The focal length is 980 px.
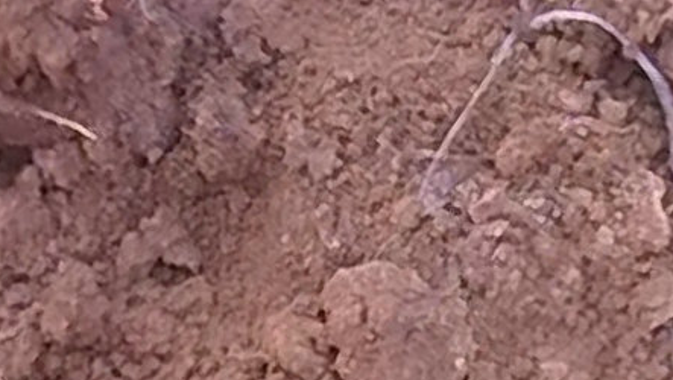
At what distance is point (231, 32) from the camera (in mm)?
584

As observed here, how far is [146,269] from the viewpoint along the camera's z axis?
577 millimetres

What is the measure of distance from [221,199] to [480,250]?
0.540 feet

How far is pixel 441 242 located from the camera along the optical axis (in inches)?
21.09

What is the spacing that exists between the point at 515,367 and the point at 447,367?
0.143 ft

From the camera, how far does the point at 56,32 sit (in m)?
0.51

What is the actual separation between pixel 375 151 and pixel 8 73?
0.20 metres

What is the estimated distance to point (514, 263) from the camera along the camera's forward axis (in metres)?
0.53

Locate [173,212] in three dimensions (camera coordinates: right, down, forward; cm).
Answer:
(-9.8, 1.3, 59.5)

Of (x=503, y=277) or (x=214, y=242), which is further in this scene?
(x=214, y=242)

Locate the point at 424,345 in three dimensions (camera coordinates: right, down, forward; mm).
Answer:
(45, 79, 495)

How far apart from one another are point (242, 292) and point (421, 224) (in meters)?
0.11

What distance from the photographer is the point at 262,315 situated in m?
0.55

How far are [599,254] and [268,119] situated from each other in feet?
0.68

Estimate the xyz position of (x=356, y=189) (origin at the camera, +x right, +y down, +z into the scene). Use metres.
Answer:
(0.011, 0.000, 0.559)

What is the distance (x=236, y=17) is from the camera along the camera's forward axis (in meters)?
0.59

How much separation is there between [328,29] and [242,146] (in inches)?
4.87

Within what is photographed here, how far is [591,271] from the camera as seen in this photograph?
1.756 ft

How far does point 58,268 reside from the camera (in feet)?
1.82

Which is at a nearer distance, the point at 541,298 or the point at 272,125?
the point at 541,298

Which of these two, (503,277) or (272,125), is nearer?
(503,277)
